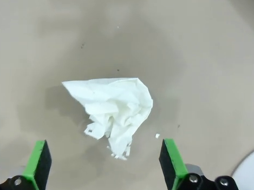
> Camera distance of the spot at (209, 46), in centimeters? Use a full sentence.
The z-distance from the camera to the spot at (209, 46) is 17 centimeters.
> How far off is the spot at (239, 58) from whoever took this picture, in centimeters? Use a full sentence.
Relative to the camera, the spot at (239, 58) sits at a depth of 18 centimeters.
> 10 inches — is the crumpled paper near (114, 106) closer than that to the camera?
Yes.
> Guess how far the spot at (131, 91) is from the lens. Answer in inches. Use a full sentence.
The depth of the spot at (131, 91) is 6 inches.
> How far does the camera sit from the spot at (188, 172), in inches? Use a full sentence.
The distance from the camera to the spot at (188, 172) is 4 inches.
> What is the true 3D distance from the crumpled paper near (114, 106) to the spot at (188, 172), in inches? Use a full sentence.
Between the crumpled paper near (114, 106) and the spot at (188, 172), the distance is 3 inches.
